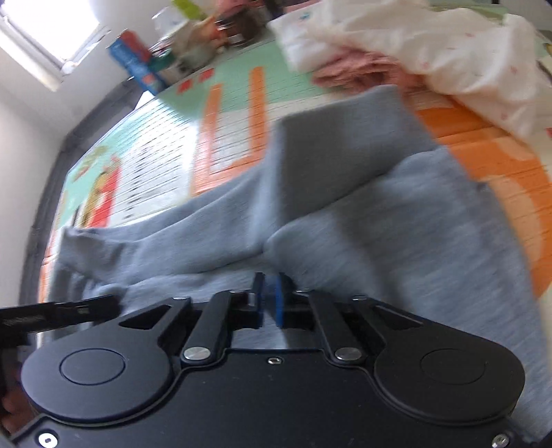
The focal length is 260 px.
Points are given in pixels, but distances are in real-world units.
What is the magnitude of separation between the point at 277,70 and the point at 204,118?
11.9 cm

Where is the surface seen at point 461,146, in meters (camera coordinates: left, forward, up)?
(-0.154, 0.168, 0.064)

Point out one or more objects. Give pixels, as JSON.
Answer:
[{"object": "window", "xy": [41, 31]}]

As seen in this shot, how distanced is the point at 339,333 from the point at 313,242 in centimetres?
7.3

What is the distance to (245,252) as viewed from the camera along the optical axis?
0.173m

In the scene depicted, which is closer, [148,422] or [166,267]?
[148,422]

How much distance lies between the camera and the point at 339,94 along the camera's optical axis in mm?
245

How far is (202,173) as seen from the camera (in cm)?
28.3

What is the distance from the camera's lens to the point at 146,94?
48.6 centimetres

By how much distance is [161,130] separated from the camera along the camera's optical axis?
1.217 feet

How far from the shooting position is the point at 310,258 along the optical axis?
0.442ft

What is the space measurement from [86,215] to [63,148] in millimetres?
1496

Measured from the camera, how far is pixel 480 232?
115mm

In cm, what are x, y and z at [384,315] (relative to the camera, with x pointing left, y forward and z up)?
(-3.7, 8.0, -3.2)

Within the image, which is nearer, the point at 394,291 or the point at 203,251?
the point at 394,291

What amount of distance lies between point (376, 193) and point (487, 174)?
10.3cm

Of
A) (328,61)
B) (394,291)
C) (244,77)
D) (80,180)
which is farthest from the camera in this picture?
(80,180)

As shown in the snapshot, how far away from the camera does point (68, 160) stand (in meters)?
1.304
